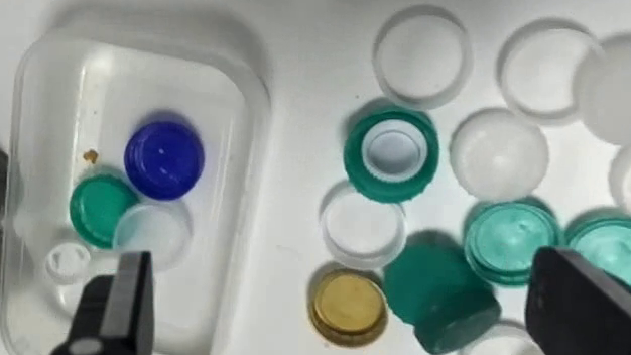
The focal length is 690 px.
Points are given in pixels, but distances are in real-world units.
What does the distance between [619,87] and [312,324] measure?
17.1 cm

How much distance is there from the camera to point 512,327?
13.31 inches

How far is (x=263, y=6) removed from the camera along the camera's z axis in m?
0.322

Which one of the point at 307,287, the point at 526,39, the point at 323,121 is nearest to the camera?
the point at 526,39

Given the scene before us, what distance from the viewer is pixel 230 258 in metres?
0.356

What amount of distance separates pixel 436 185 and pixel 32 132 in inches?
8.36

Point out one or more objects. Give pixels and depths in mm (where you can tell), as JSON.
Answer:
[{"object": "green cap", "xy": [102, 209], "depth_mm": 351}, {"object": "blue cap", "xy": [164, 157], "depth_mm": 341}, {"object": "translucent cap", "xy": [156, 235], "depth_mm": 360}, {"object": "small clear cap", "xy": [68, 261]}, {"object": "plastic container", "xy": [28, 105], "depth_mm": 356}, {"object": "gold cap", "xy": [349, 306], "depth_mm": 348}]

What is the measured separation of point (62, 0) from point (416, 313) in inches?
9.07

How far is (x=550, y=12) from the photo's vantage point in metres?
0.303

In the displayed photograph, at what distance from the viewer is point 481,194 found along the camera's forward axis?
12.58 inches

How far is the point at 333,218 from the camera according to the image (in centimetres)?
34.0

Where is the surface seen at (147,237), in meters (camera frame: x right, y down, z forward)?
(-0.090, 0.032, 0.360)

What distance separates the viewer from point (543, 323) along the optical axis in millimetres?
162

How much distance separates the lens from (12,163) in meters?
0.355

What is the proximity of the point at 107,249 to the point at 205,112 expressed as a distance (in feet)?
0.314

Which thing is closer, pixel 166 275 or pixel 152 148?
pixel 152 148

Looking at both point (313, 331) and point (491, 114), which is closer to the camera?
point (491, 114)

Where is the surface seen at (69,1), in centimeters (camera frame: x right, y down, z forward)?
(-12.5, -9.0, 33.8)
